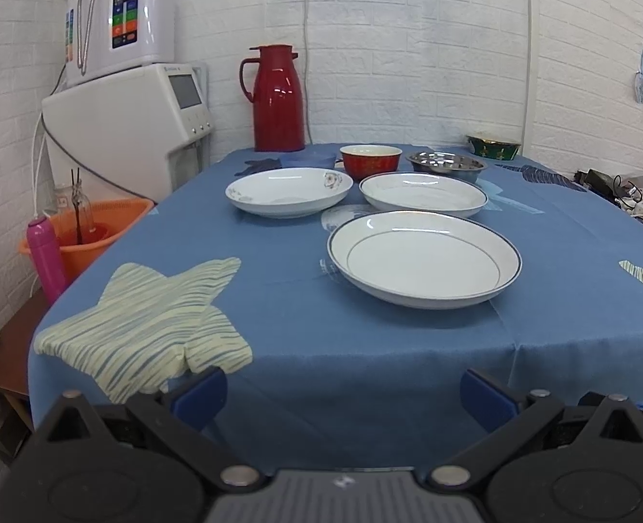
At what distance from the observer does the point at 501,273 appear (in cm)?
29.6

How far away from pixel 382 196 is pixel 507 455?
1.551ft

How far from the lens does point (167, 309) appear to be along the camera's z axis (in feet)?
0.946

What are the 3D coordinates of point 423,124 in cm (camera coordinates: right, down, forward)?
(29.1, -40.7, 98.0)

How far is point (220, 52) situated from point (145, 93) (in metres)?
0.290

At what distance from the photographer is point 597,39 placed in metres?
0.769

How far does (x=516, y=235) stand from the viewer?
41.2 cm

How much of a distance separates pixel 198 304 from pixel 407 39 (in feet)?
3.086

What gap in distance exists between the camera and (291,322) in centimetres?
27.4

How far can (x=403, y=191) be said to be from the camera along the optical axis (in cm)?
52.9

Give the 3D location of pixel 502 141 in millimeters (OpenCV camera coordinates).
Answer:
(478, -330, 847)

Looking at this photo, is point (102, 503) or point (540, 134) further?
point (540, 134)

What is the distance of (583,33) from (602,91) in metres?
0.219

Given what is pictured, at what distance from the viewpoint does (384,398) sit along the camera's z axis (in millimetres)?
239

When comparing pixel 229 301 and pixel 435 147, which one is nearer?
pixel 229 301

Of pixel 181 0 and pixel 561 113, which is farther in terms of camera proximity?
pixel 561 113

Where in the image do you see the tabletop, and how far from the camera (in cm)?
(287, 300), 30.1 cm

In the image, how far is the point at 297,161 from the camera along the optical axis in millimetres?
591
